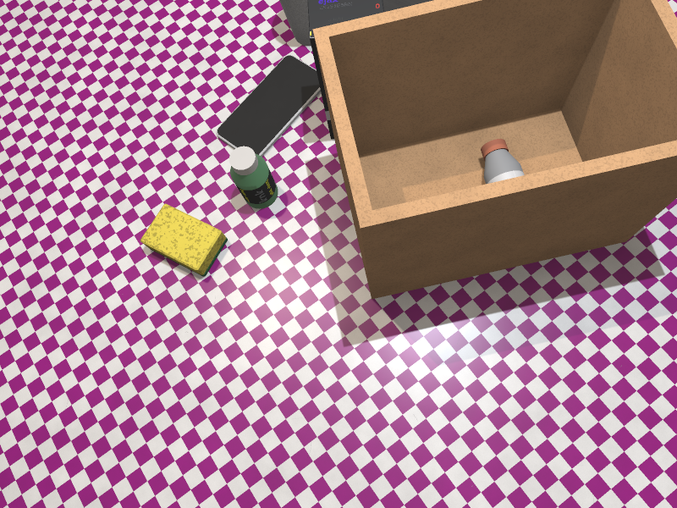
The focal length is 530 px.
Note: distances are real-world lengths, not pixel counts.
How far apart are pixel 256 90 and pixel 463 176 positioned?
0.989ft

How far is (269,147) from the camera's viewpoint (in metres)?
0.698

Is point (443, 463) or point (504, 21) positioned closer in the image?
point (504, 21)

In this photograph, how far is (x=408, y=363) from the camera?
59.2 centimetres

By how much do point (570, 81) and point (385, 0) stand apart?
0.239m

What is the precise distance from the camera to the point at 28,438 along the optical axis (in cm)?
60.6

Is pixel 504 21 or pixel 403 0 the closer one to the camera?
pixel 504 21

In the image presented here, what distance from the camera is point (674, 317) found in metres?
0.580

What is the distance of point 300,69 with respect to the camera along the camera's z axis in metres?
0.728

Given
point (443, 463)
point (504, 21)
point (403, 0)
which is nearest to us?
point (504, 21)

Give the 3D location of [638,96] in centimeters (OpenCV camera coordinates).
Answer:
(28.5, -15.0, 50.5)

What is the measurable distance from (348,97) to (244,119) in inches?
7.79

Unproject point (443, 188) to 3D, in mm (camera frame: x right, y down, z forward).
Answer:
(128, -81, 654)

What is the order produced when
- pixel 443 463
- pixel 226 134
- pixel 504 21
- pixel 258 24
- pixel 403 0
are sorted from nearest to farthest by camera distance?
1. pixel 504 21
2. pixel 443 463
3. pixel 403 0
4. pixel 226 134
5. pixel 258 24

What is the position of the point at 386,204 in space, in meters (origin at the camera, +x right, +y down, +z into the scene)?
(0.059, -0.061, 0.655)

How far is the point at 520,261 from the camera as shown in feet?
1.963

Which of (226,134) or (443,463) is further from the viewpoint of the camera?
(226,134)

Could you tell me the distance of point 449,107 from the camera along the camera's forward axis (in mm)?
621

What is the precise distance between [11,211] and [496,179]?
24.58 inches

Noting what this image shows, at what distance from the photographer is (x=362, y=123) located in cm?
61.6

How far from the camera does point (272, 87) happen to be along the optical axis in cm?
72.3

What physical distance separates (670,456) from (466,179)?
1.193 feet

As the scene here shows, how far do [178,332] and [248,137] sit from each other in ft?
0.870
